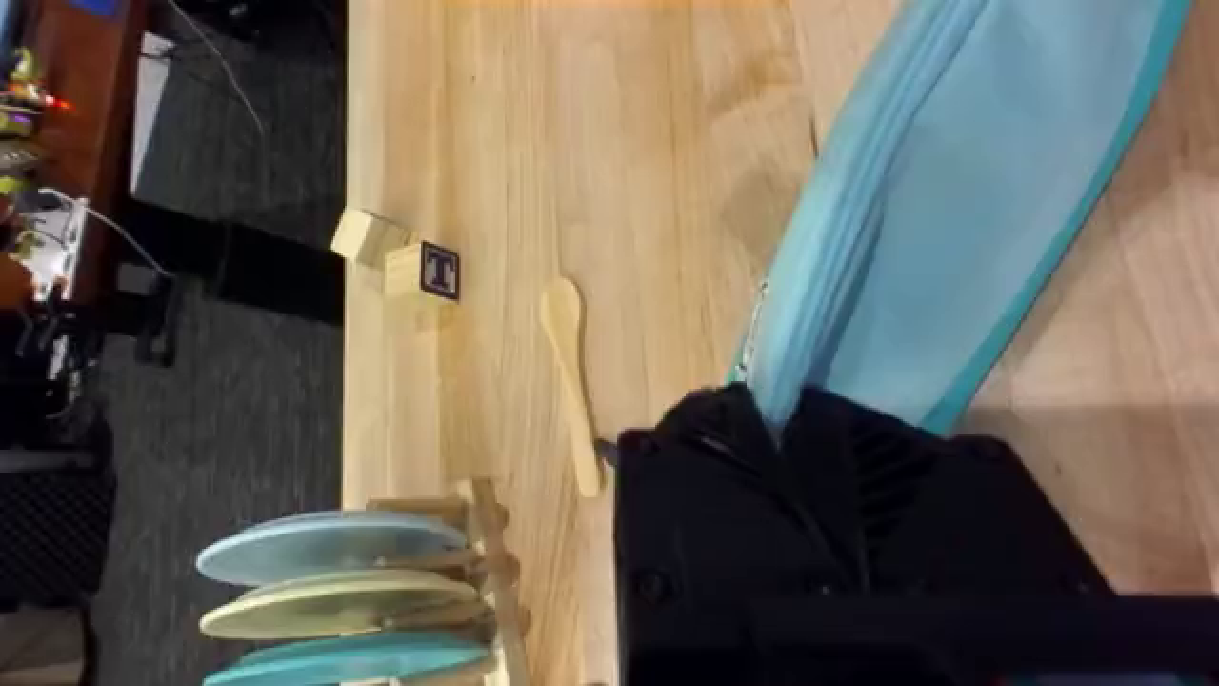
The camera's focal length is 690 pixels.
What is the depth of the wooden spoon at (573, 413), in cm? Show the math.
Real size ≈ 10.9 cm
Opposite edges: (558, 279), (582, 494)
Apparent size = sqrt((582 - 558)^2 + (494 - 279)^2) = 216 px
Depth = focal length * real size / apparent size = 690 * 10.9 / 216 = 34.8 cm
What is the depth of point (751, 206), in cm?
30.5
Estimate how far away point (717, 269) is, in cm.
31.0
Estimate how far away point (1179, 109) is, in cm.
22.6
